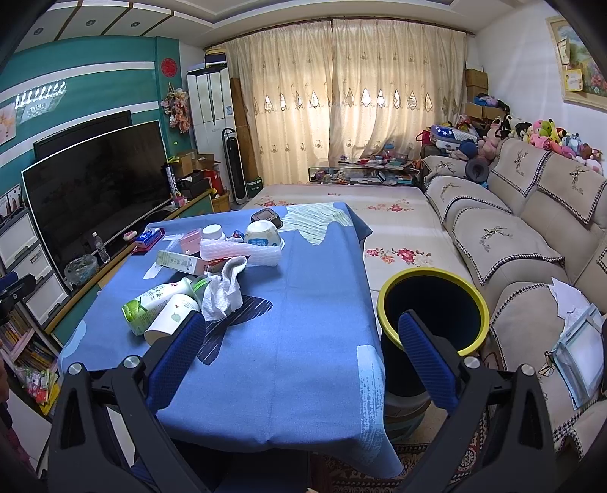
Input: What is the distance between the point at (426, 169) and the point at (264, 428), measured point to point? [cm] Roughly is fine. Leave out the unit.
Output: 256
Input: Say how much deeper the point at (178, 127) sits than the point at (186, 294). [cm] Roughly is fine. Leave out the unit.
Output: 182
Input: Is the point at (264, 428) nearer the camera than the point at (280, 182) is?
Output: Yes
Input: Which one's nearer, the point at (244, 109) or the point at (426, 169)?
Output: point at (426, 169)
